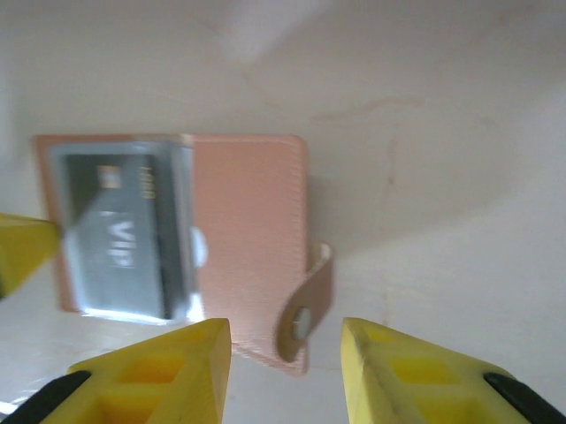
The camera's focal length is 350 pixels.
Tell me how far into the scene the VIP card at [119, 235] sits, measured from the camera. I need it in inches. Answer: 6.9 in.
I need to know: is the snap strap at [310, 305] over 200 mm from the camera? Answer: No.
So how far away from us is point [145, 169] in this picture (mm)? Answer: 165 mm.
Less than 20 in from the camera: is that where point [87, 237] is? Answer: Yes.
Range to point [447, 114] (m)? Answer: 0.145 m.
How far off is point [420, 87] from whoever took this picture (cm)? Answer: 14.5 cm.
